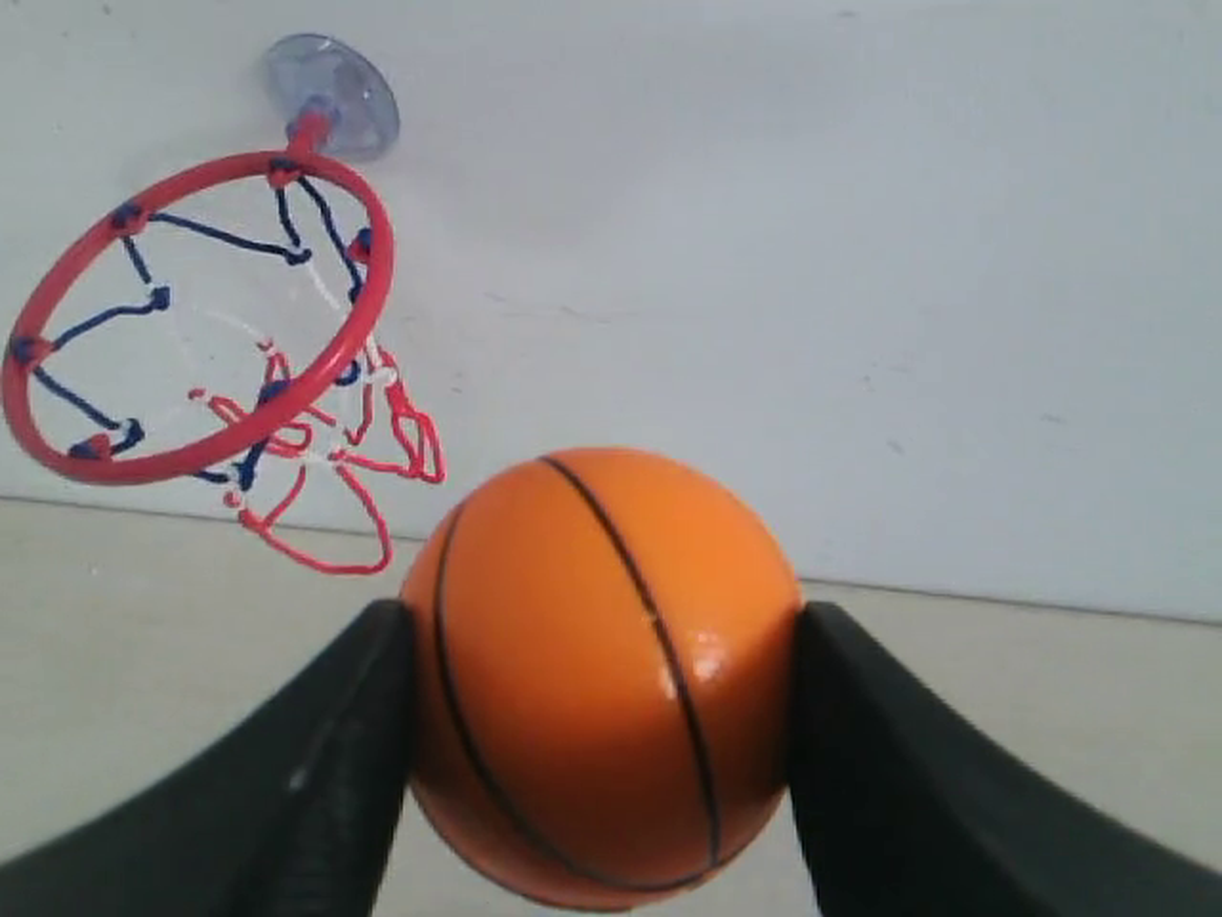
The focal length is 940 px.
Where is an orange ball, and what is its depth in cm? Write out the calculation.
Position in the image: (604, 606)
Edges: (420, 690), (788, 668)
Apparent span = √((788 − 420)² + (690 − 668)²) = 369 px
Actual span ≈ 4.3 cm
Depth = focal length × actual span / apparent span = 940 × 4.3 / 369 = 11.0 cm
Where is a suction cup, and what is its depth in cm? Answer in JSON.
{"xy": [316, 75], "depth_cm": 25.2}
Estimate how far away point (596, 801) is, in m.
0.10
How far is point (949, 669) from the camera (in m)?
0.35
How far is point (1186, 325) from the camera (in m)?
0.25
